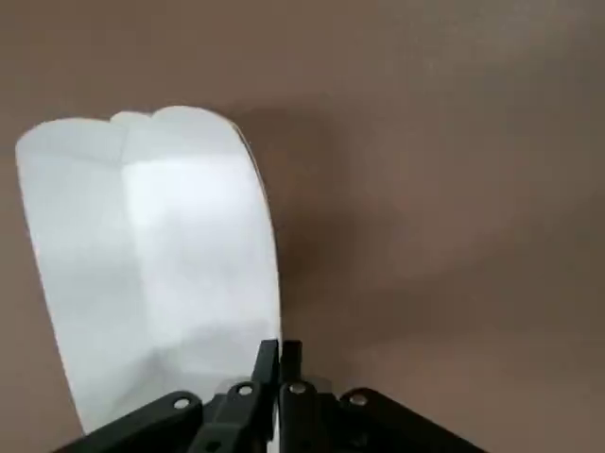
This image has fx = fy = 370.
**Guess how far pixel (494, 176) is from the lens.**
approx. 6.2 in

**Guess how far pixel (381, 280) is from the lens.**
approx. 6.9 in

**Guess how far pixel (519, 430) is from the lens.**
approx. 7.1 in

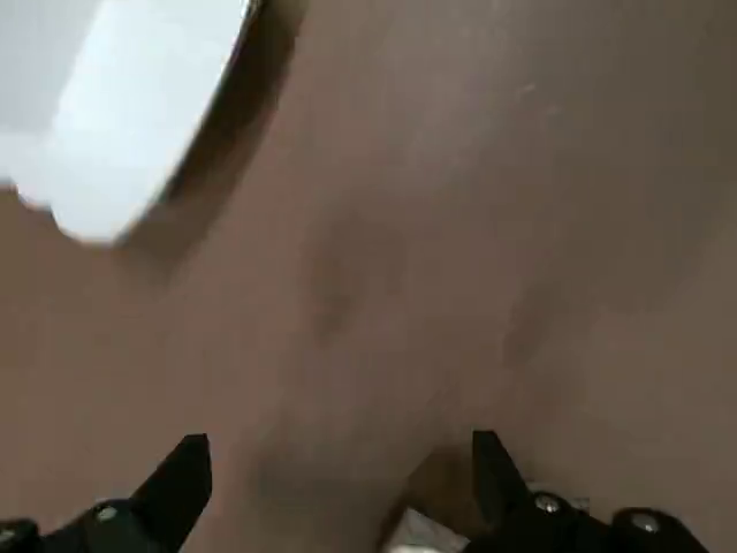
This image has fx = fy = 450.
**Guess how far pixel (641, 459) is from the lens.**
approx. 7.7 in

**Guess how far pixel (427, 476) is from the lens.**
approx. 8.3 in

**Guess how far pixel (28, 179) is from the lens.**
approx. 7.8 in

